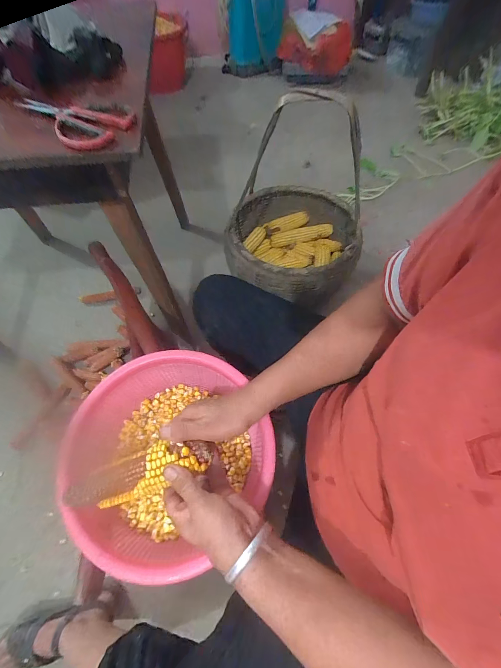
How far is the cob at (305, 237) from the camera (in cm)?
102.3
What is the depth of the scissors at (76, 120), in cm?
39.4
